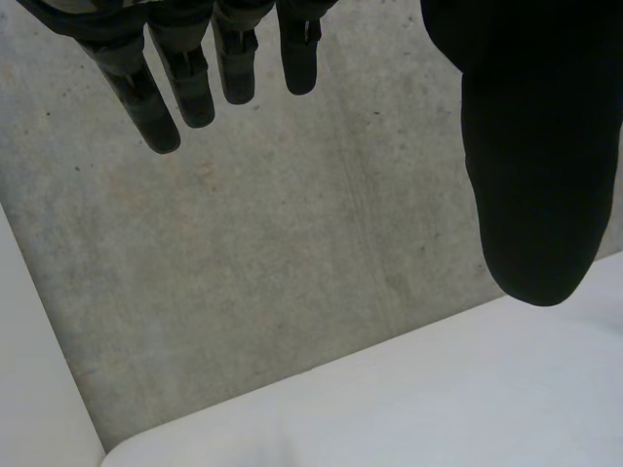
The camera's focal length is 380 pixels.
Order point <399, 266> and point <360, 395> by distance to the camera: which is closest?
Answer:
Point <360, 395> is nearer.
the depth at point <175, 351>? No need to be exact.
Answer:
That's 677 mm.
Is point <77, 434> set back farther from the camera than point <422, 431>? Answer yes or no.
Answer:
yes
